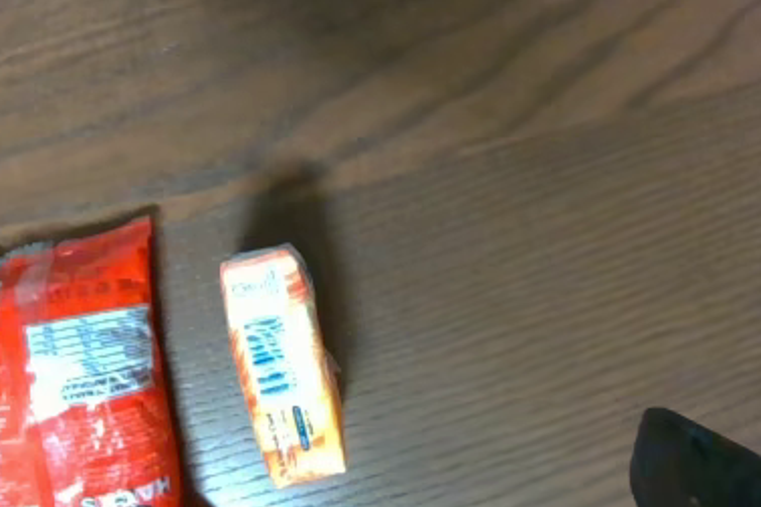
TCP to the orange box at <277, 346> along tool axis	4.1 inches
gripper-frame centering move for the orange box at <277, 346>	left by 0.1 inches, down by 1.8 inches
